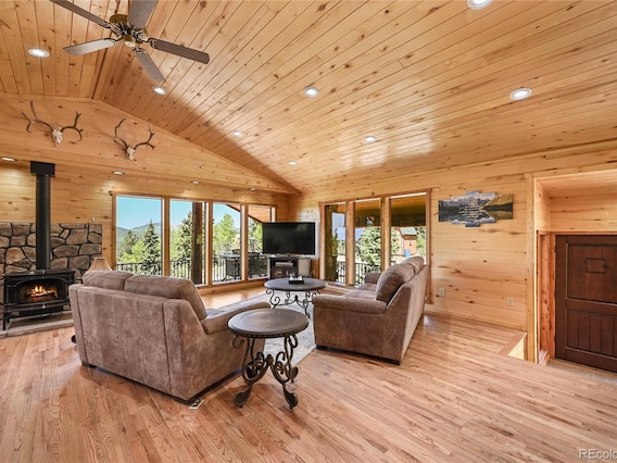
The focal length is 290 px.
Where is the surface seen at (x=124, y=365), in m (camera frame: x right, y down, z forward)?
(-1.67, 1.22, 2.58)

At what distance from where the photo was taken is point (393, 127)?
396 centimetres

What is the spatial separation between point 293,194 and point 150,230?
11.5 ft

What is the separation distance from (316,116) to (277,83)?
2.57 ft

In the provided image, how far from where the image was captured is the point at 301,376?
2.79 meters

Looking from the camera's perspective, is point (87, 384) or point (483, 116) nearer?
point (87, 384)

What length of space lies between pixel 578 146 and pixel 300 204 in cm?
540

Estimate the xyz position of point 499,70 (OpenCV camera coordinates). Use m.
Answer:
(1.74, -1.48, 2.69)

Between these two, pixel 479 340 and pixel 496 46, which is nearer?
pixel 496 46

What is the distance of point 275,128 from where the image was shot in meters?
4.58

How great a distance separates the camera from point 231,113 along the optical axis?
435 cm

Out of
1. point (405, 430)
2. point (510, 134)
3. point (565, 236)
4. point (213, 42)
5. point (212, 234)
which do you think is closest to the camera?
point (405, 430)

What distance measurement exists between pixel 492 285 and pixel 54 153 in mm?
6923

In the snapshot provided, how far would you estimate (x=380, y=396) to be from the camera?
8.17 ft

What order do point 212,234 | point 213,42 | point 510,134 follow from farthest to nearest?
point 212,234
point 510,134
point 213,42

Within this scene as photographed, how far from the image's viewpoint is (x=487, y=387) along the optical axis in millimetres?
2641

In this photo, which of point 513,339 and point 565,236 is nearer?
point 513,339

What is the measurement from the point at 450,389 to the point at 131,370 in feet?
9.33

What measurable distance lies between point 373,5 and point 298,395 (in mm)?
3259

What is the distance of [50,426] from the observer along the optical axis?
2049 mm

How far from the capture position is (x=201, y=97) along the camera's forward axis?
408cm

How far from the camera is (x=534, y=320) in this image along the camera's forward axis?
408 centimetres

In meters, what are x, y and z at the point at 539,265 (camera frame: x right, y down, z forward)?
(3.60, 0.53, 4.59)
